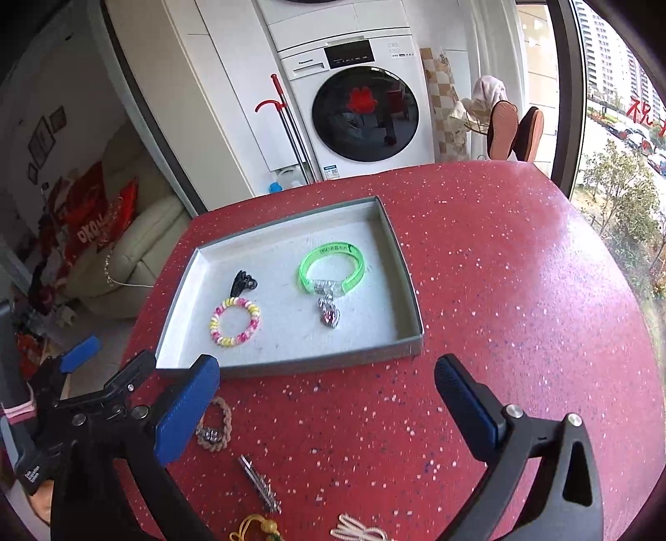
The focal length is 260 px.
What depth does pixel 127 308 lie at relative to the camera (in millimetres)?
1036

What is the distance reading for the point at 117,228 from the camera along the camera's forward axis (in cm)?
103.3

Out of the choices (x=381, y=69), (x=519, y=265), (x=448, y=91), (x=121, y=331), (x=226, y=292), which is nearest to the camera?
(x=519, y=265)

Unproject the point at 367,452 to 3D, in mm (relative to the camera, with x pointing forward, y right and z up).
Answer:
(171, 33, -135)

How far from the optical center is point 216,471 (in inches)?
7.19

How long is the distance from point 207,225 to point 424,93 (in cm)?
110.2

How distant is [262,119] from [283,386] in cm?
124.5

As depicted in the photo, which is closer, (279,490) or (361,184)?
(279,490)

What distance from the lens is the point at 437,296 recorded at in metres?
0.245

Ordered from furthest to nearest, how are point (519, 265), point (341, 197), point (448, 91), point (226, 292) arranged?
point (448, 91) → point (341, 197) → point (226, 292) → point (519, 265)

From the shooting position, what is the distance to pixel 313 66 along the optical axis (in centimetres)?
81.2

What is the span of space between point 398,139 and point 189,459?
1.331m

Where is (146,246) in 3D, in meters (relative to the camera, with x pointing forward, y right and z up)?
(0.872, -0.748, 0.157)

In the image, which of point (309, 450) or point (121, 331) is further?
point (121, 331)

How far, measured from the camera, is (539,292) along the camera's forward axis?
205 mm

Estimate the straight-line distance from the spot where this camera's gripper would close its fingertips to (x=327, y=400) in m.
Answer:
0.104

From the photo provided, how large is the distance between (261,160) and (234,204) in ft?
2.769

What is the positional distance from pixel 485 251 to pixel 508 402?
175 millimetres

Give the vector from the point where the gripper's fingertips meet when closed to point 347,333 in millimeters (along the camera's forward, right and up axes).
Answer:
(115, 20, -11)

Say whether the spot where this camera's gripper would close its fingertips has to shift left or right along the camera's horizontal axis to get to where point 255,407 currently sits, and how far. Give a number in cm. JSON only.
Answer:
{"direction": "left", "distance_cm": 7.0}

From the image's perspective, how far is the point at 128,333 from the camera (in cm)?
119.7

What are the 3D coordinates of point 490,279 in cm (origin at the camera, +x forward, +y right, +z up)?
(23.6, 17.9, 0.5)

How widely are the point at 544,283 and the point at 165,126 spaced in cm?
125.1

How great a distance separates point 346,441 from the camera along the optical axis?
0.182 meters

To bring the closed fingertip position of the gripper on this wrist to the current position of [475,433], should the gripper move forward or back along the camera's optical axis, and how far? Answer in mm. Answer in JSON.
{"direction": "back", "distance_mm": 64}

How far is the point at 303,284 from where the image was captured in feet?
0.939
